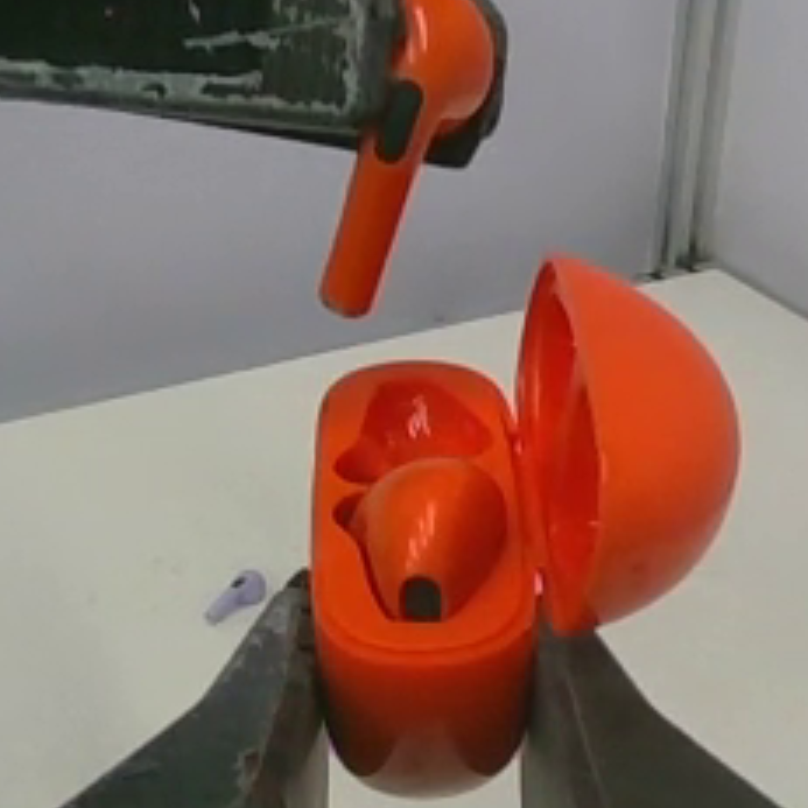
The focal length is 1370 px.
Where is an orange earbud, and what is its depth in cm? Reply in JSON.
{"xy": [445, 68], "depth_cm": 12.8}
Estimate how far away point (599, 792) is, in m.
0.093
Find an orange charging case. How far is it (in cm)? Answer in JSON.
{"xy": [477, 522], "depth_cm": 12.3}
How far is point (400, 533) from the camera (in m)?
0.122
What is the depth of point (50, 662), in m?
0.559
